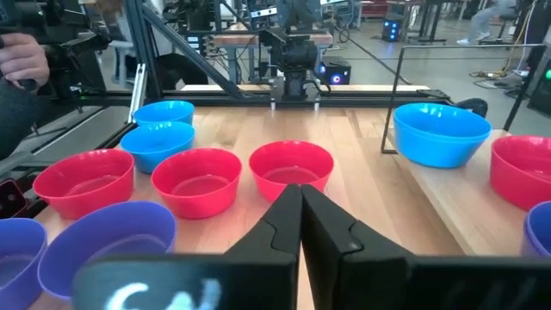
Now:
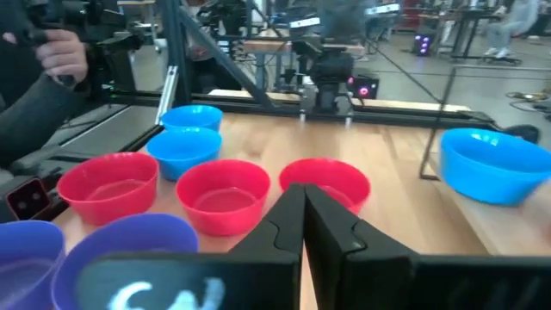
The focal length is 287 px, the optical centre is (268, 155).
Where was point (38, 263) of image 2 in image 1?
[20, 259]
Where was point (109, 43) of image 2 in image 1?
[73, 44]
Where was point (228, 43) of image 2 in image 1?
[198, 39]
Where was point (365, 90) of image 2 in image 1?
[338, 78]
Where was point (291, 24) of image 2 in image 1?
[252, 14]
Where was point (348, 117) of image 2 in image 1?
[316, 103]
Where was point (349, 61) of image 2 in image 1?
[313, 49]
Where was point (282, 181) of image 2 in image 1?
[253, 164]
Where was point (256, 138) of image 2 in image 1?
[229, 128]
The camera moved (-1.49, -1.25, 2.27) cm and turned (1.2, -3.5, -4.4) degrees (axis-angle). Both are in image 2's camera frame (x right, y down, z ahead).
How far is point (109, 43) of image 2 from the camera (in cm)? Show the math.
Match in image 1: (73, 44)
Lens distortion: small
With the camera's turn undone = (73, 44) rotated by (-1.2, 3.5, 4.4) degrees = (107, 42)
Shift in x = 107 - 109 = -2 px, too small to triangulate
Estimated depth ≈ 59.3 cm
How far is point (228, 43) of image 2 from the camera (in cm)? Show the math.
Match in image 1: (198, 39)
Lens distortion: small
With the camera's turn undone = (198, 39) rotated by (-1.2, 3.5, 4.4) degrees = (225, 43)
Shift in x = 225 - 228 = -3 px, too small to triangulate
Estimated depth ≈ 148.4 cm
